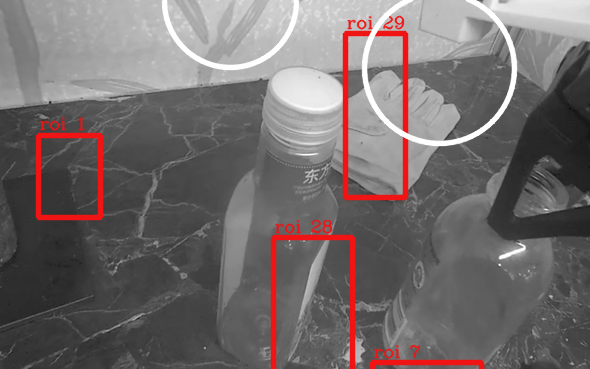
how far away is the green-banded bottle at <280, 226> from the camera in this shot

About 23.8cm.

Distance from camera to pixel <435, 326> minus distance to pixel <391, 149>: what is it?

About -23.5cm.

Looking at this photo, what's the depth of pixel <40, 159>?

About 43.2cm.

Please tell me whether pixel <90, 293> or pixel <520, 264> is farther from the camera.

Pixel <90, 293>.

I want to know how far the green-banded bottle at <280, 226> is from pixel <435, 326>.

About 13.3cm.

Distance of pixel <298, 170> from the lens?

About 22.1cm.

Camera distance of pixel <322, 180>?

About 23.2cm.

